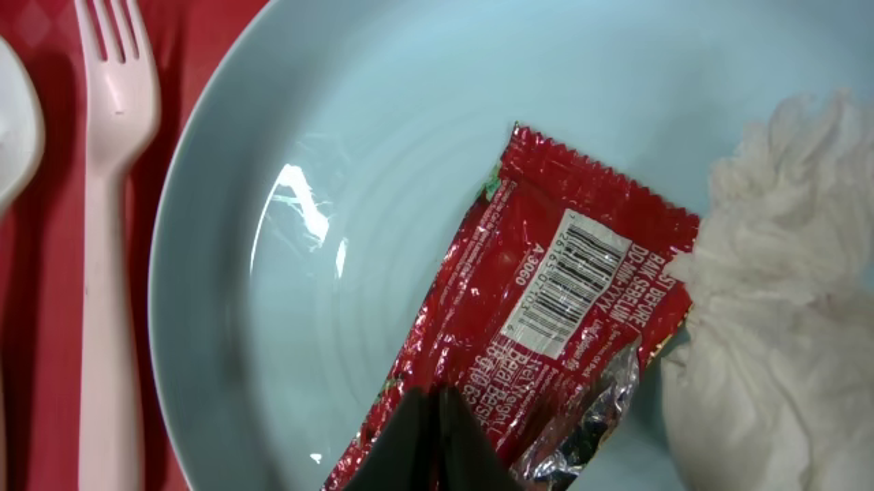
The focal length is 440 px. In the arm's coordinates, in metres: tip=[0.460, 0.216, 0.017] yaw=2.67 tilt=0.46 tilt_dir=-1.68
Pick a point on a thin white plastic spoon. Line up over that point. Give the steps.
Thin white plastic spoon: at (22, 137)
Going straight down, the gripper lands at: (444, 381)
Offset right in the picture ≈ -0.126 m
Offset up in the picture ≈ 0.066 m
Picture right, in the arm's axes = (cos(yaw), sin(yaw)) = (cos(2.67), sin(2.67)) = (-0.891, 0.454)
Picture up, in the arm's axes = (-sin(yaw), cos(yaw)) = (-0.454, -0.891)
Move = offset right × picture right + offset up × picture up = -0.126 × (-0.891, 0.454) + 0.066 × (-0.454, -0.891) = (0.082, -0.116) m
Goal = tip + move = (0.460, 0.216) + (0.082, -0.116) = (0.542, 0.100) m
Length of the move = √(0.082² + (-0.116)²) = 0.142 m
Lined up before moving (within 0.02 m)? 0.142 ≥ 0.02, so no
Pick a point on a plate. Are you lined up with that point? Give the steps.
Plate: at (369, 94)
Going straight down, the gripper lands at: (444, 381)
Offset right in the picture ≈ -0.019 m
Offset up in the picture ≈ 0.072 m
Picture right, in the arm's axes = (cos(yaw), sin(yaw)) = (cos(2.67), sin(2.67)) = (-0.891, 0.454)
Picture up, in the arm's axes = (-sin(yaw), cos(yaw)) = (-0.454, -0.891)
Move = offset right × picture right + offset up × picture up = -0.019 × (-0.891, 0.454) + 0.072 × (-0.454, -0.891) = (-0.016, -0.073) m
Goal = tip + move = (0.460, 0.216) + (-0.016, -0.073) = (0.444, 0.143) m
Length of the move = √((-0.016)² + (-0.073)²) = 0.075 m
Lined up (within 0.02 m)? 0.075 ≥ 0.02, so no
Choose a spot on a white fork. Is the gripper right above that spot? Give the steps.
White fork: at (123, 79)
Going straight down, the gripper lands at: (444, 381)
Offset right in the picture ≈ -0.092 m
Offset up in the picture ≈ 0.081 m
Picture right, in the arm's axes = (cos(yaw), sin(yaw)) = (cos(2.67), sin(2.67)) = (-0.891, 0.454)
Picture up, in the arm's axes = (-sin(yaw), cos(yaw)) = (-0.454, -0.891)
Move = offset right × picture right + offset up × picture up = -0.092 × (-0.891, 0.454) + 0.081 × (-0.454, -0.891) = (0.045, -0.114) m
Goal = tip + move = (0.460, 0.216) + (0.045, -0.114) = (0.505, 0.102) m
Length of the move = √(0.045² + (-0.114)²) = 0.123 m
Lined up (within 0.02 m)? 0.123 ≥ 0.02, so no
